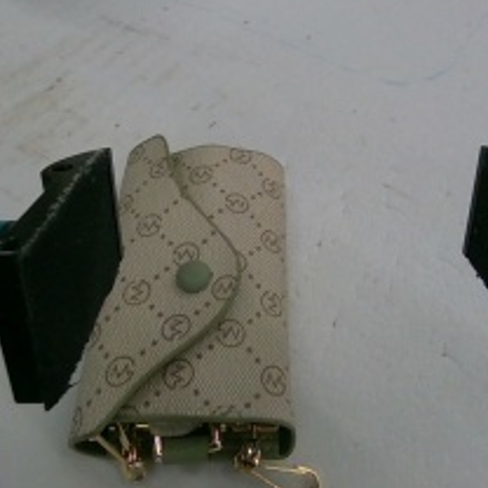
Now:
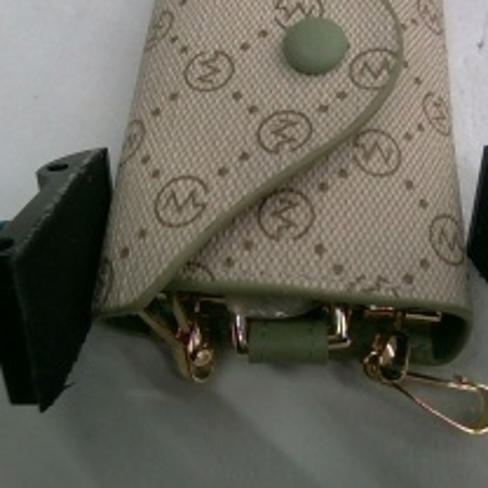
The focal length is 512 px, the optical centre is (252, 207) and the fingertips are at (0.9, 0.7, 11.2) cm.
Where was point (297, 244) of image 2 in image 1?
[184, 390]
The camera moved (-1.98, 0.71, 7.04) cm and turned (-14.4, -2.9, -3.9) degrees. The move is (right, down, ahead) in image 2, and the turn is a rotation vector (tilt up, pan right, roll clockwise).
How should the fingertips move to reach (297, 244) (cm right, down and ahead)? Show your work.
Same point in image 1: (184, 390)
Lens distortion: small
Corrected for the turn = (184, 390) rotated by (14.4, 2.9, 3.9) degrees = (206, 250)
Disparity in x = 206 - 297 = -91 px
Pixels from centre = 206 - 252 = -46 px
Depth = (focal length * move right - pixels from centre * move ahead) / disparity = (512 * (-1.98) - (-46) * 7.04) / (-91) = (-1013.76 - (-323.84)) / (-91) = -689.92 / (-91) = 7.6 cm
Right of the camera = (x - centre x) * depth / focal length = (297 - 252) * 7.6 / 512 = 0.7 cm
Down from the camera = (y - centre y) * depth / focal length = (244 - 207) * 7.6 / 512 = 0.5 cm
From the fingertips = (right, down, depth) - fingertips = (0.7, 0.5, 7.6) - (0.9, 0.7, 11.2) = (-0.2, -0.2, -3.6) cm
If I closed now, would that point be between the fingertips? maybe
